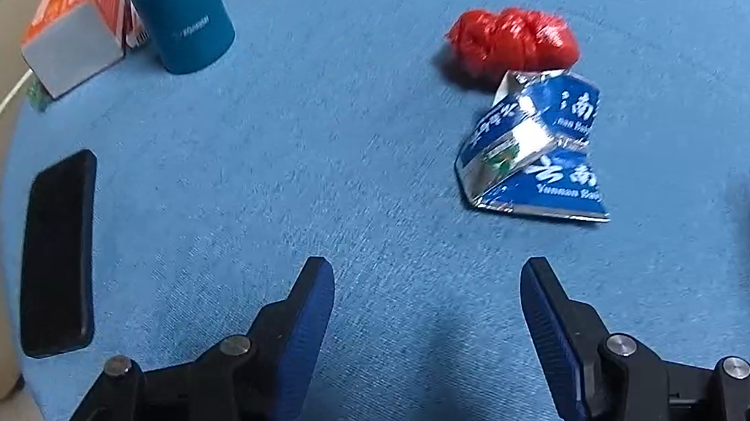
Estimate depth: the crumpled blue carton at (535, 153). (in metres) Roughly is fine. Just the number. 0.21
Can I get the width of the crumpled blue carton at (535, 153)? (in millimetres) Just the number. 73
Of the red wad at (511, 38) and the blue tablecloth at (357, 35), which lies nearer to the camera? red wad
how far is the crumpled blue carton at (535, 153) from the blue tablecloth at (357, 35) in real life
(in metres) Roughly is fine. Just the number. 0.17
